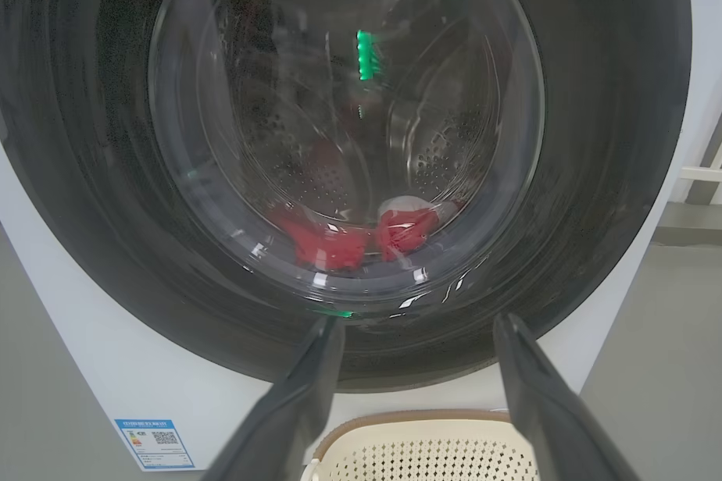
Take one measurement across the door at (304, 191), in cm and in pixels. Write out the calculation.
Real span ≈ 49.5 cm
Opposite edges: (27, 191), (659, 191)
Span in the image = 659 - 27 = 632 px
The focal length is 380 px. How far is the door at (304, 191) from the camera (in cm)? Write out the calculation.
Distance from the camera = focal length * real span / span in the image = 380 * 49.5 / 632 = 29.8 cm
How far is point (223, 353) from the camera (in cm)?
36.9
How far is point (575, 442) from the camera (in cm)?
6.6
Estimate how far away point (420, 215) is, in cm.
43.7
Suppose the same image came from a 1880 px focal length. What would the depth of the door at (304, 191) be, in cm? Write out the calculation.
Distance from the camera = focal length * real span / span in the image = 1880 * 49.5 / 632 = 147.2 cm
